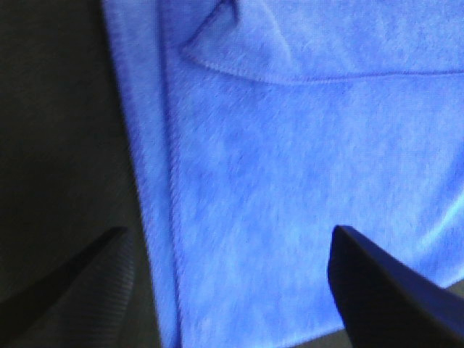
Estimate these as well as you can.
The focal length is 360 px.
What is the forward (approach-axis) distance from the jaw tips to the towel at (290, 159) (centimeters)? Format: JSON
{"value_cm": 8.9}
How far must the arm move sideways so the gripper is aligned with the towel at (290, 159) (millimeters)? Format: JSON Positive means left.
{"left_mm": -36}
